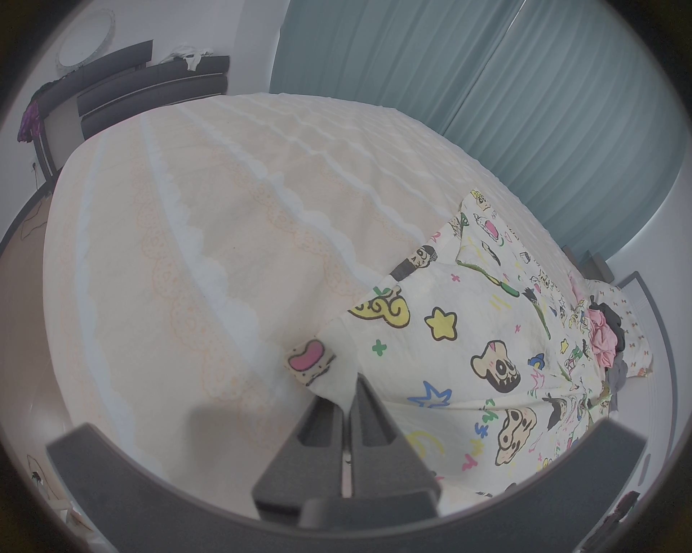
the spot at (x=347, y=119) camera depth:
34.8 cm
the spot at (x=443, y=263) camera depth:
14.5 cm
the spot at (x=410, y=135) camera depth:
46.2 cm
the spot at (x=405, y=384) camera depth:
8.5 cm
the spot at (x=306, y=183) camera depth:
15.4 cm
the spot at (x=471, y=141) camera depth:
90.6 cm
